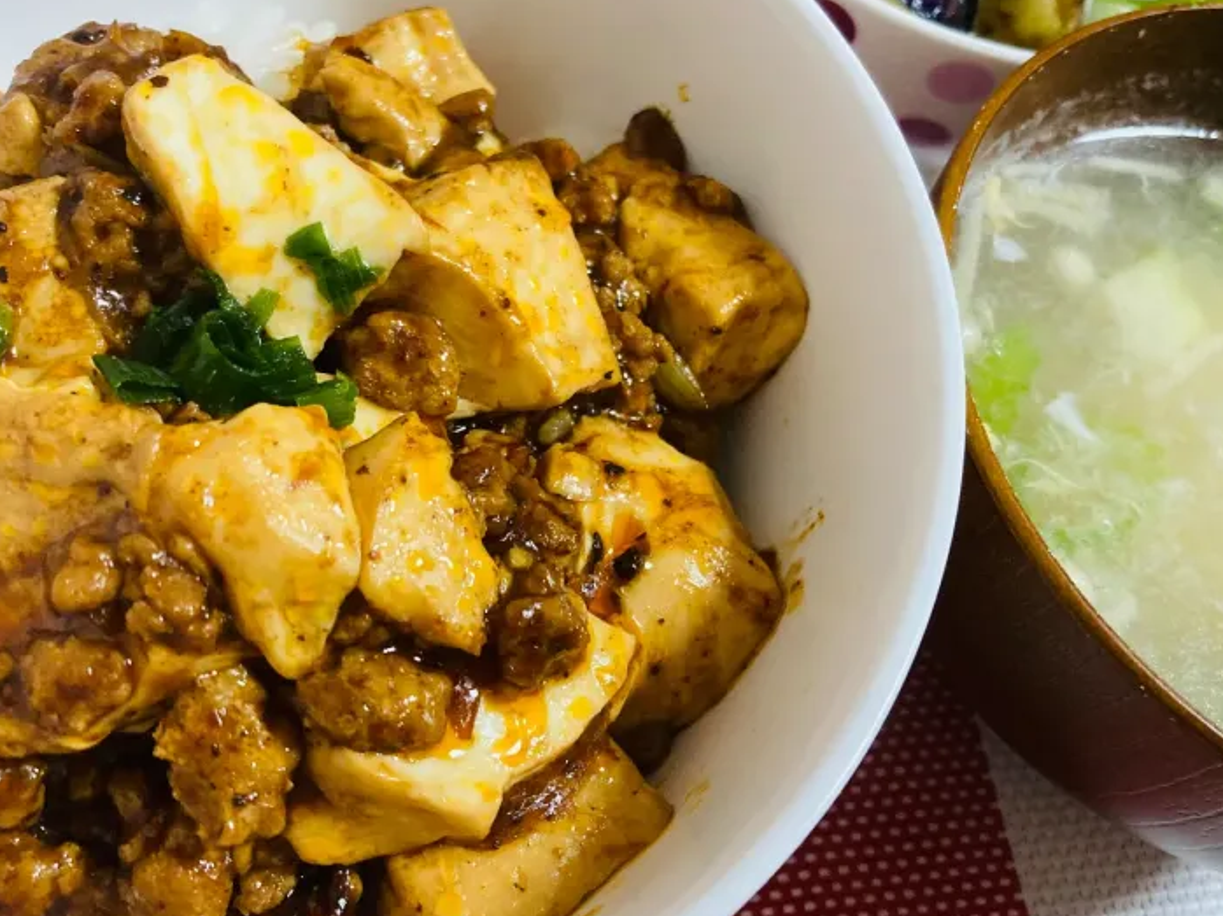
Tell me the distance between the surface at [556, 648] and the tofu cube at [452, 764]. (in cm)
1.7cm

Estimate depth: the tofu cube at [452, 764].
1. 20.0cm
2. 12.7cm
1

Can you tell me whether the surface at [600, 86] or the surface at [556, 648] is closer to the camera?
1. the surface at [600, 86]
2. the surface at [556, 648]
2

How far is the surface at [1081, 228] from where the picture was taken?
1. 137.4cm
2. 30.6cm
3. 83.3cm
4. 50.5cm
2

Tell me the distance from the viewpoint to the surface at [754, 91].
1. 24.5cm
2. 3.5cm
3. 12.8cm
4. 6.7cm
1

